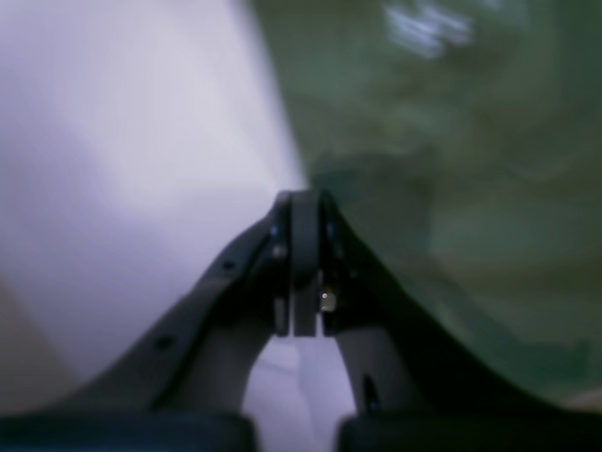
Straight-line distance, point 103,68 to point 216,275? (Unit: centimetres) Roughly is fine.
~10 cm
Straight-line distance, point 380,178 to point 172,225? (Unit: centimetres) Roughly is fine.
~10 cm
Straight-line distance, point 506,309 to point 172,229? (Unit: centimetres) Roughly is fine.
~15 cm
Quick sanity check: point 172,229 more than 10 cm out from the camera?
Yes
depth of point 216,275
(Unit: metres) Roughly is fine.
~0.08 m
